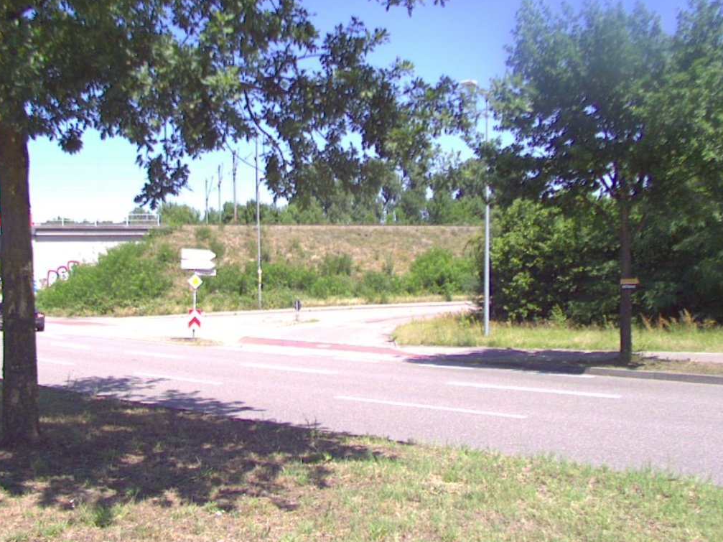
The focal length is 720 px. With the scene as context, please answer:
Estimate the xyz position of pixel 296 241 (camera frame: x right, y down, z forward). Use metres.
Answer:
(-5.64, -2.44, 61.00)

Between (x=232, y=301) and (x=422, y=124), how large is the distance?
1764 inches

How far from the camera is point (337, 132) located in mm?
5708

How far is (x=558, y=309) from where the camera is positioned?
28555mm

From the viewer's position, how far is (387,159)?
5.41 metres

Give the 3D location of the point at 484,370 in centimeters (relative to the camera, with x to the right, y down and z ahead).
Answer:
(287, 231, 1745)

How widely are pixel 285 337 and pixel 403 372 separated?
15.1 m

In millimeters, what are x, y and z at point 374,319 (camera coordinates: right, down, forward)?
(701, 2826, 42715)

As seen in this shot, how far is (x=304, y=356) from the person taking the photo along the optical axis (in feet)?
70.3

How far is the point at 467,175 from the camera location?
17.0ft

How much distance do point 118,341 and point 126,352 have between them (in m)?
6.83

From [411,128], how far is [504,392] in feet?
26.9

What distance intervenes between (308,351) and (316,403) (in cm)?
1323

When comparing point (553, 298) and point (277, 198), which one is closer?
point (277, 198)

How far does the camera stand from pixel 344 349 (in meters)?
25.2

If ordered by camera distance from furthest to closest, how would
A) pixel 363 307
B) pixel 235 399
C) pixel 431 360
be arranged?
pixel 363 307
pixel 431 360
pixel 235 399

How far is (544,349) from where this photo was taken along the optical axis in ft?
74.0

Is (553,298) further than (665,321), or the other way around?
(553,298)

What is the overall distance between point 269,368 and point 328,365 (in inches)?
68.1

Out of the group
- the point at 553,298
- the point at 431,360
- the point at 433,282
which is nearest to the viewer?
the point at 431,360

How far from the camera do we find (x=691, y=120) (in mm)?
14716

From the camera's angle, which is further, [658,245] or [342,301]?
[342,301]

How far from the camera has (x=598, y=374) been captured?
16.5 meters
